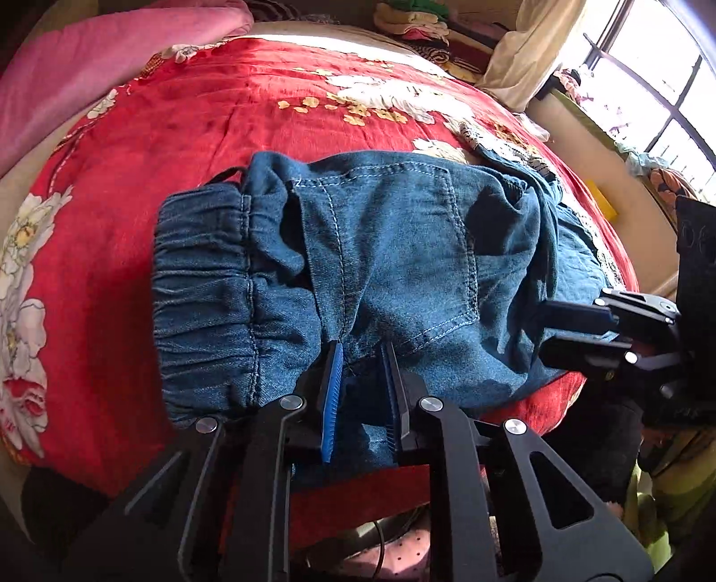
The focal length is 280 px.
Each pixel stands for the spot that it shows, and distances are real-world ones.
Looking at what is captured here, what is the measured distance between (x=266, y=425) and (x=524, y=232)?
193mm

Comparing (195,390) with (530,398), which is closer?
(195,390)

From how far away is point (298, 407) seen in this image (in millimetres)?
72

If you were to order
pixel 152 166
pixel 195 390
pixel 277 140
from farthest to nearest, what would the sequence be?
pixel 277 140 > pixel 152 166 > pixel 195 390

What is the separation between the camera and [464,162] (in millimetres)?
269

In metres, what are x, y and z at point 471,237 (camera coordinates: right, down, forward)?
(0.073, -0.031, 0.164)

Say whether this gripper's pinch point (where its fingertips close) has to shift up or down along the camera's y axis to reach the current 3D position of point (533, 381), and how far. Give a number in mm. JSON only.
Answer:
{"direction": "down", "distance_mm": 27}

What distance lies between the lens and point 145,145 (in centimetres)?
16.5

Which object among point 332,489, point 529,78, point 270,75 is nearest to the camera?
point 332,489

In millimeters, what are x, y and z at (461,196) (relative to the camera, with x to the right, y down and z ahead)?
(68, -58, 165)

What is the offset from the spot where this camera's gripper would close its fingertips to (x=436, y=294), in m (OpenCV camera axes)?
(0.042, -0.030, 0.010)

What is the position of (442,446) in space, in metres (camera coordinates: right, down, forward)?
(0.022, 0.041, 0.060)

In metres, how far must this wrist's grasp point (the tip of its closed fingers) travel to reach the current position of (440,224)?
0.090

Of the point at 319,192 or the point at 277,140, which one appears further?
the point at 277,140

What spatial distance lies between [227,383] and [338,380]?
0.038m

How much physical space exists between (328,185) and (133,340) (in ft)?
0.393

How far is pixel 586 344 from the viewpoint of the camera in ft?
0.307

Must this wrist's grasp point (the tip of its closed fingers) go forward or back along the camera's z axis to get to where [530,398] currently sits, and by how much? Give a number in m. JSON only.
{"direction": "forward", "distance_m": 0.029}

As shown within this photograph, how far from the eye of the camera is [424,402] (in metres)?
0.078

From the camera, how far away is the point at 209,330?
8.2 centimetres

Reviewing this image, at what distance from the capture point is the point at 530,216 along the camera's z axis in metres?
0.174

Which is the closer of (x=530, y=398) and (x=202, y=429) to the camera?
(x=202, y=429)

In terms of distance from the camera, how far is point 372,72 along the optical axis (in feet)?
1.363

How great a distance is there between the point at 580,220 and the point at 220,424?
45.9cm

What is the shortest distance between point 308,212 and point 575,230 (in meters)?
0.356

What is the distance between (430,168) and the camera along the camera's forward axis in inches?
6.19

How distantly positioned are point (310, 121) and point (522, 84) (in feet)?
5.994
